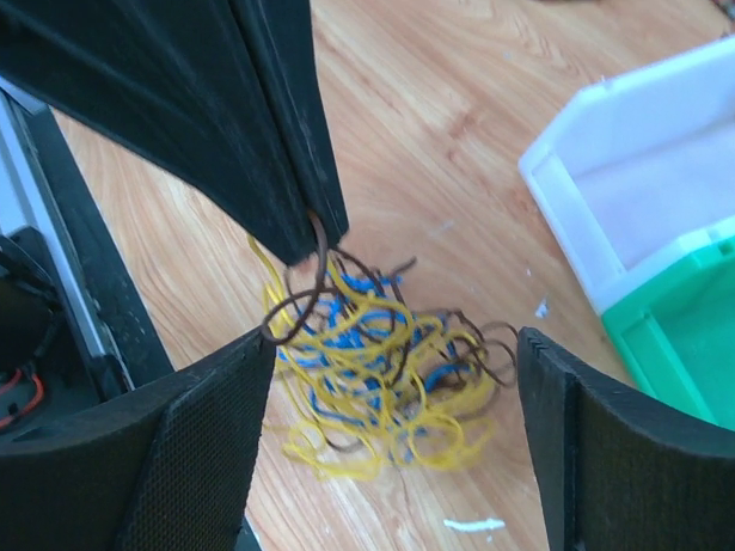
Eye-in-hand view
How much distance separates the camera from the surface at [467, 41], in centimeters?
It's about 44.5cm away.

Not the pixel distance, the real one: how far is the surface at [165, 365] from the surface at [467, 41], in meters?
Roughly 0.366m.

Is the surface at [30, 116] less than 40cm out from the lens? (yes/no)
no

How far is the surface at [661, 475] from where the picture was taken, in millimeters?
It's 60mm away.

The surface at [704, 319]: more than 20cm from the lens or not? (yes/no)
yes

